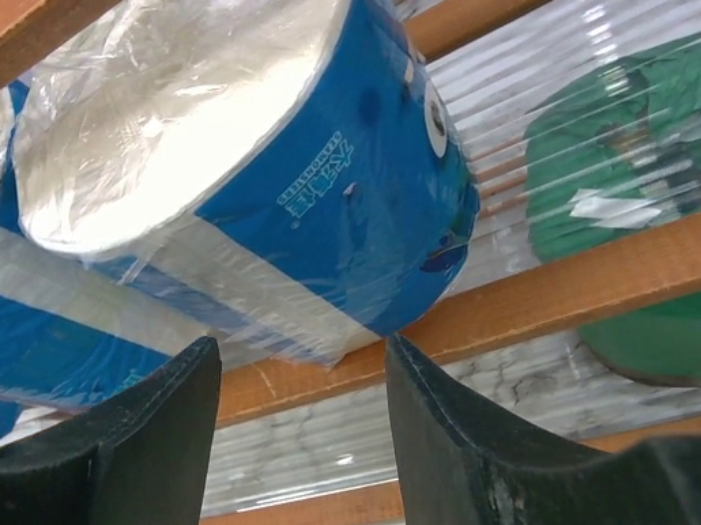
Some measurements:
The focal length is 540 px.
Prompt: Robot, is the green-wrapped paper towel roll at (643, 144) under 20 centimetres from your finger tips? Return JSON.
Response: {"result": true}

Prompt: Relative to where the hand is now, is the wooden board at (375, 505) left or right? Return JSON.
Response: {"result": "right"}

Prompt: how far r the fingers from the blue-wrapped cylindrical paper towel roll at (238, 147)
In centimetres, please. Return JSON.
Response: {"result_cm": 6.7}

Prompt: Distance from the jaw tips to the wooden board at (375, 505) along the approach axis in centimetres? Return JSON.
Response: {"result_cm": 1.6}

